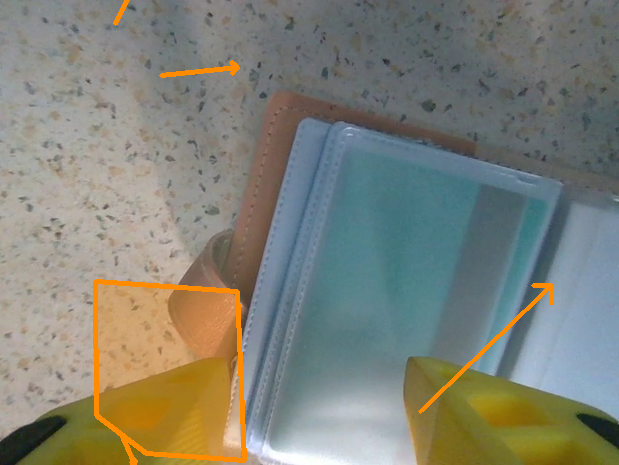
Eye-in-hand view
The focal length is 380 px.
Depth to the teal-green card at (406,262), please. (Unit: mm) 98
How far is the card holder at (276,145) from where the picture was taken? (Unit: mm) 108
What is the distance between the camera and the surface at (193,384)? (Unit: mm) 75
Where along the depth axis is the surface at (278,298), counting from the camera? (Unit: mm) 102
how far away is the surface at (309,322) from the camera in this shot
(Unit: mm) 101
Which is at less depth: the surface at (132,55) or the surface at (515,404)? surface at (515,404)
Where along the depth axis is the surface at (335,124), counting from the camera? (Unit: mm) 97
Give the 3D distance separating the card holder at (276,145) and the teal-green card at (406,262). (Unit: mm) 48
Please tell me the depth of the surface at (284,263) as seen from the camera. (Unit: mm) 102
